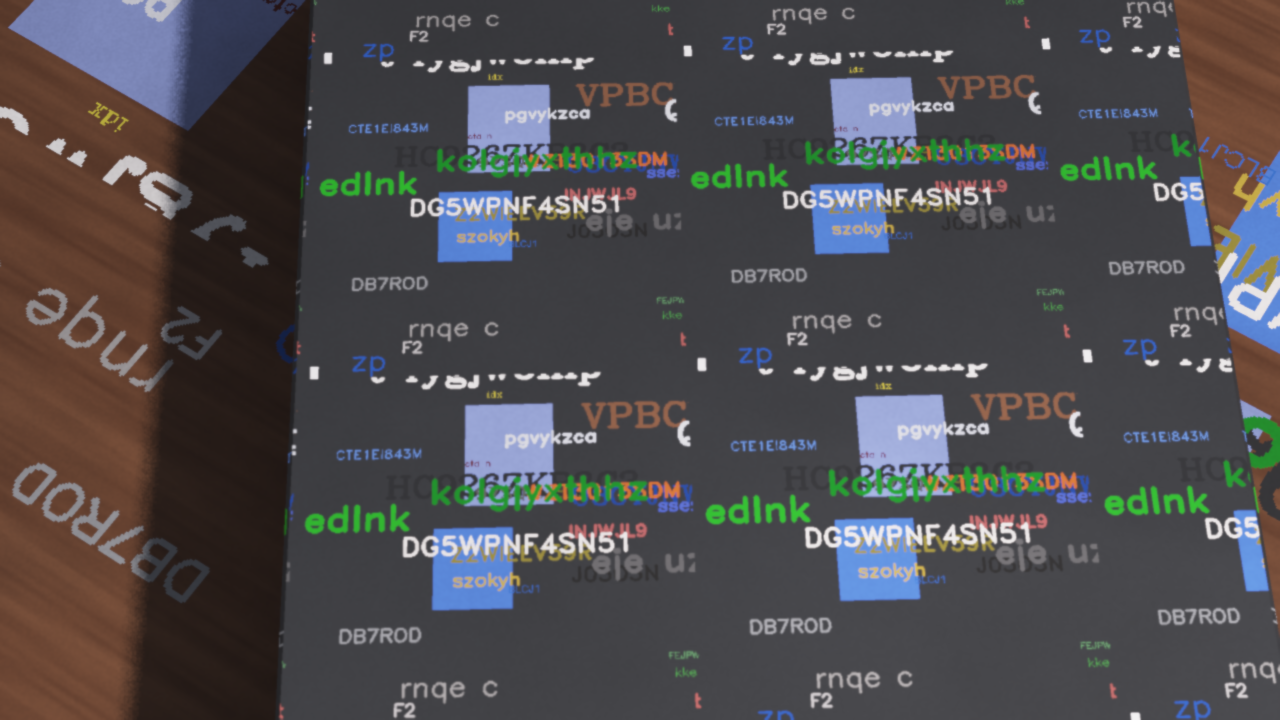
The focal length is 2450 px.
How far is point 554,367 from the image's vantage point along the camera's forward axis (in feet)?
1.373

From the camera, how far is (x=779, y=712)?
15.27 inches

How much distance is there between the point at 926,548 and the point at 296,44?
0.660ft

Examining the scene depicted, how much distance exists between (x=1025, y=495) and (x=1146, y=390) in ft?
0.097

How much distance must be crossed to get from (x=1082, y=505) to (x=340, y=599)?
0.403 feet

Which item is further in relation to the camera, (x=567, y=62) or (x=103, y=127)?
(x=103, y=127)

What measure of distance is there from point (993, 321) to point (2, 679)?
0.194 meters

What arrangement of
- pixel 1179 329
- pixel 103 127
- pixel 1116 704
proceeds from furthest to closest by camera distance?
pixel 103 127 → pixel 1179 329 → pixel 1116 704

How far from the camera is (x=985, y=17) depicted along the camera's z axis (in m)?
0.455

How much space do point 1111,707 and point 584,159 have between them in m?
0.134

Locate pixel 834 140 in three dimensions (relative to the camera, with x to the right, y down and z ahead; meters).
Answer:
(0.035, -0.039, 0.441)

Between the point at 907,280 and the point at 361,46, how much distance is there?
0.360 feet

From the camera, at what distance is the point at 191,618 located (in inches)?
18.23

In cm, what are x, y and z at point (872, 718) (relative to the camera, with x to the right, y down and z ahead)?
(3.7, 5.7, 38.7)

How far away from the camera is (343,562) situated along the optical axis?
1.314ft

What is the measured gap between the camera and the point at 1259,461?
48.0 cm

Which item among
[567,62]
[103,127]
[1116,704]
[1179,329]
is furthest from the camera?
[103,127]

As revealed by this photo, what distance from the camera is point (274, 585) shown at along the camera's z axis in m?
0.466

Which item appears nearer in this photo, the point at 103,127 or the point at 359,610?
the point at 359,610

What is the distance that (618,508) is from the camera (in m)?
0.405

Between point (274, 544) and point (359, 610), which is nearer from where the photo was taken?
point (359, 610)

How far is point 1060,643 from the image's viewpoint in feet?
1.292

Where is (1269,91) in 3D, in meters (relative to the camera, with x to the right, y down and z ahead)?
(0.134, -0.057, 0.523)
